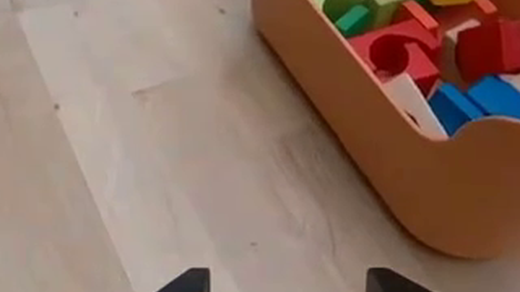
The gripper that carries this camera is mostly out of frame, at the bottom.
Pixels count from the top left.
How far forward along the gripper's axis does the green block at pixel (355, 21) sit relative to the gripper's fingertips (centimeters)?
25.6
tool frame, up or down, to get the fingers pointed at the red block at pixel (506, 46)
up
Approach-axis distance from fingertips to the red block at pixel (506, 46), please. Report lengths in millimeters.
226
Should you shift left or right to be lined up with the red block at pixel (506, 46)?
right
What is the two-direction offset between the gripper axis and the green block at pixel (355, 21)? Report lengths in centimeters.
6.3 to the right; 4.2 up
